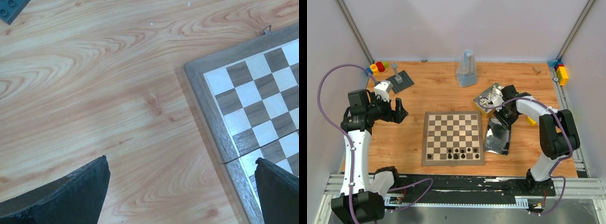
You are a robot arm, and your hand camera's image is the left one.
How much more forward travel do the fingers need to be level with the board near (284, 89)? 0.197 m
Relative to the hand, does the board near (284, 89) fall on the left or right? right
